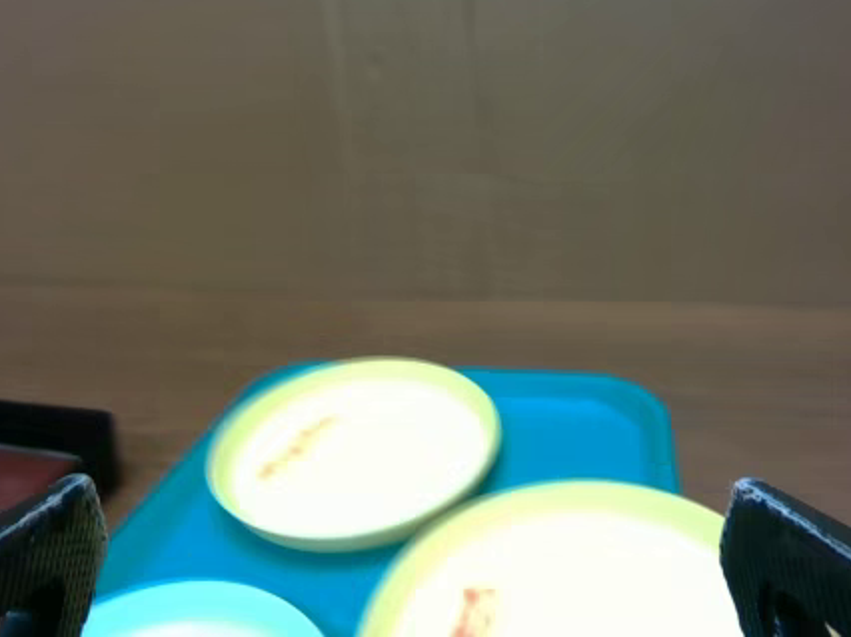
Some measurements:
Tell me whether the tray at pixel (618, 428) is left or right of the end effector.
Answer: The side of the gripper that the tray at pixel (618, 428) is on is the right.
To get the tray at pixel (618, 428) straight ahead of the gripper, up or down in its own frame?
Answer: In the gripper's own frame, pointing straight at the tray at pixel (618, 428) requires the gripper to move down.
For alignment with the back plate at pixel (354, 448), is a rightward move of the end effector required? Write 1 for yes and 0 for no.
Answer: 0
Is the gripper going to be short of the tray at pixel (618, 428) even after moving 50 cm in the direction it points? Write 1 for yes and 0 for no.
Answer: 0
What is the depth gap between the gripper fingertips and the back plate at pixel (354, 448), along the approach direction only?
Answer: In the gripper's forward direction, the gap from the tips to the back plate at pixel (354, 448) measures 277 mm.
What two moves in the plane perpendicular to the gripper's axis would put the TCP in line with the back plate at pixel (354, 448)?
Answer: The sideways and vertical offset from the gripper's axis to the back plate at pixel (354, 448) is 39 mm to the left and 217 mm down.
